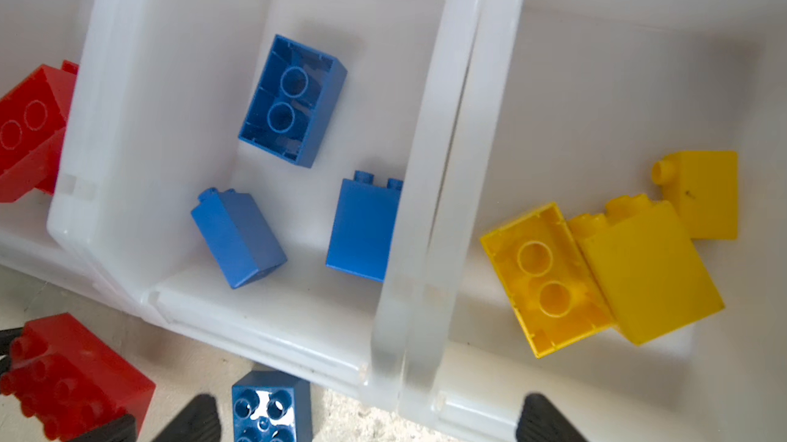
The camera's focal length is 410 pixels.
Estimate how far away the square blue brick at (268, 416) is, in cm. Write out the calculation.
True size ~ 3.6 cm
Edges: (232, 418), (311, 415)
Apparent size = sqrt((311 - 232)**2 + (418 - 415)**2) = 79 px
Depth = focal length * true size / apparent size = 410 * 3.6 / 79 = 18.7 cm
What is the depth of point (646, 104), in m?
0.176
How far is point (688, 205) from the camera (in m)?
0.158
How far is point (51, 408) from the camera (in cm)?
17.8
